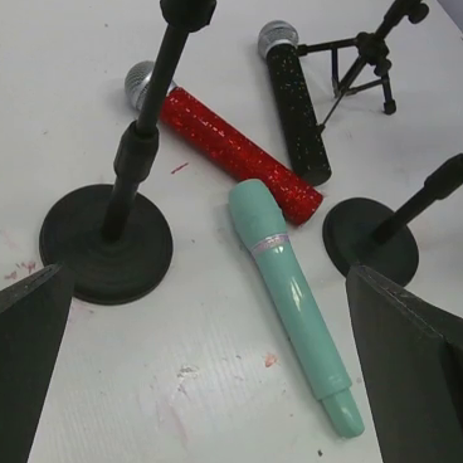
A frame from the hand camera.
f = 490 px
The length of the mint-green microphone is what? It comes to about 9.2 in.
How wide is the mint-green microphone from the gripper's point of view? Around 1.3 in, I'd say.
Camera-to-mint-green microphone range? I'd estimate 17.5 in.
